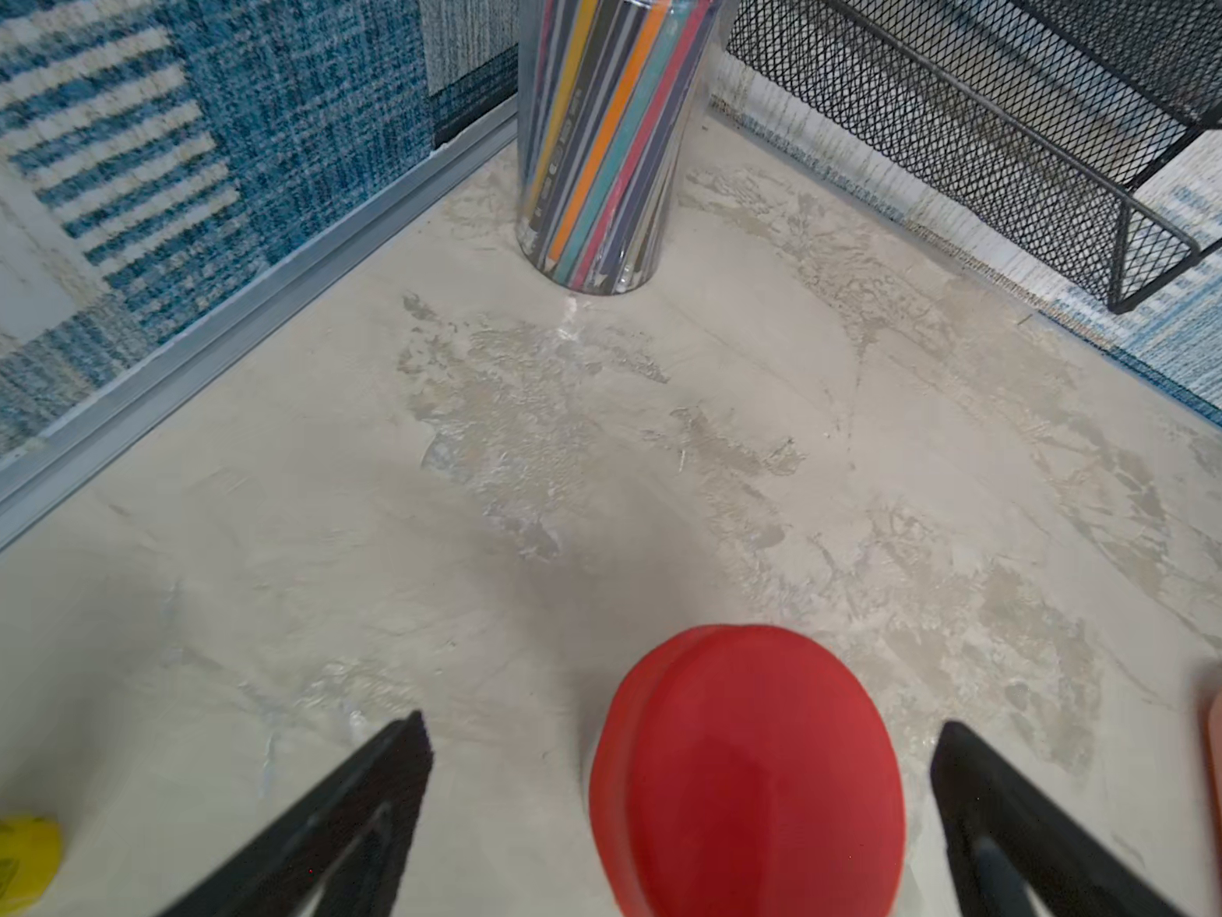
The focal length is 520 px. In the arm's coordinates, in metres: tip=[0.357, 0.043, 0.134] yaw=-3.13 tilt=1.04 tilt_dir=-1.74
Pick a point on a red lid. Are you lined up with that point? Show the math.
Red lid: at (745, 777)
Spot straight below the gripper: (662, 753)
Offset right in the picture ≈ 0.018 m
Offset up in the picture ≈ -0.004 m
Picture right, in the arm's axes = (cos(yaw), sin(yaw)) = (cos(-3.13), sin(-3.13)) = (-1.000, -0.012)
Picture up, in the arm's axes = (-sin(yaw), cos(yaw)) = (0.012, -1.000)
Move = offset right × picture right + offset up × picture up = 0.018 × (-1.000, -0.012) + (-0.004) × (0.012, -1.000) = (-0.018, 0.004) m
Target = tip + move = (0.357, 0.043) + (-0.018, 0.004) = (0.339, 0.047) m
Distance to move = √((-0.018)² + 0.004²) = 0.018 m
Lined up (within 0.02 m)? 0.018 < 0.02, so yes
